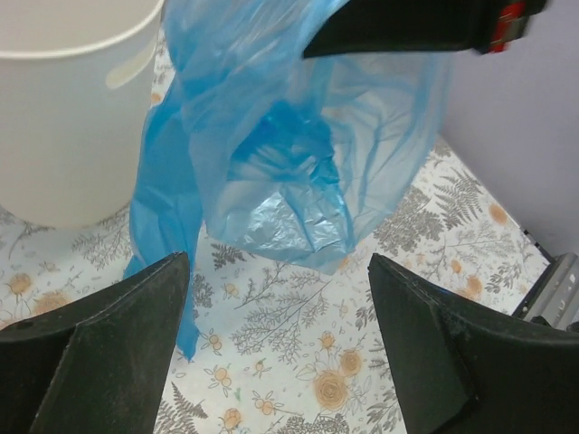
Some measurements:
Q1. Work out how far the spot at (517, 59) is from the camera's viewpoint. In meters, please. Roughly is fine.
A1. 0.58 meters

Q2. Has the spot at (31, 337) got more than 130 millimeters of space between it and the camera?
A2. no

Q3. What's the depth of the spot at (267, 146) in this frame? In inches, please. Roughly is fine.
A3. 9 inches

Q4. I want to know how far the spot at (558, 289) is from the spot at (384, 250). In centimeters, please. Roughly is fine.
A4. 35 centimeters

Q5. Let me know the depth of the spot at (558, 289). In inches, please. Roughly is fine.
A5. 24 inches

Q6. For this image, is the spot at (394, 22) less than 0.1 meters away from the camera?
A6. no

